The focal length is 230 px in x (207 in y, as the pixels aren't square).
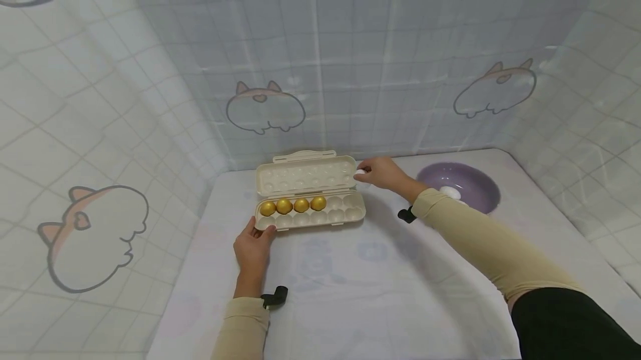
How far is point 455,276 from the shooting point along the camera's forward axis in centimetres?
52.6

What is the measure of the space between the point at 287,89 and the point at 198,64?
0.668ft

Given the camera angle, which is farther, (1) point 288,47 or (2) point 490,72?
(2) point 490,72

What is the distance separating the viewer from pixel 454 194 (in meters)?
0.63

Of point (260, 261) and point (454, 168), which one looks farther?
point (454, 168)

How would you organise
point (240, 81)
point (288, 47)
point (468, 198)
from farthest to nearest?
point (468, 198)
point (240, 81)
point (288, 47)

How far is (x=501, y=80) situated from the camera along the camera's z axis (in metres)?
0.58

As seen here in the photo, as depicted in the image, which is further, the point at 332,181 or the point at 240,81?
the point at 332,181

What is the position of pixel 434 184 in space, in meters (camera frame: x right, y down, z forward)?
(0.290, 0.013, 0.642)

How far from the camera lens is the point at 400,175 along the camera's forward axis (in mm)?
503

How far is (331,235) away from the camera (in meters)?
0.62

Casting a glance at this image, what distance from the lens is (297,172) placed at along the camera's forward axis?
70.3cm

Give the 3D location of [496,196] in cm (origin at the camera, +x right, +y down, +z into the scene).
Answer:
(42.3, 4.7, 58.8)

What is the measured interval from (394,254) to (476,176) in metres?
0.32

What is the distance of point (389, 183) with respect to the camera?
0.51 meters

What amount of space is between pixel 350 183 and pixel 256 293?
15.59 inches

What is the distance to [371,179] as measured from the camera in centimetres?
55.3

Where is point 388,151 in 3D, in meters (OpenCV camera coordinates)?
(0.196, -0.104, 0.774)

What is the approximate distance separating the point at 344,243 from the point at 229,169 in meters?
0.50

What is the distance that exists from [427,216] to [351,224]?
0.805 feet

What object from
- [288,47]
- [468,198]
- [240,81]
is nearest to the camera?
[288,47]

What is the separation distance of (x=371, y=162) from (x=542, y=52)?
0.47 meters

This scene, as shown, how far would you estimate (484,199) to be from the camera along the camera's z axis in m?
0.60
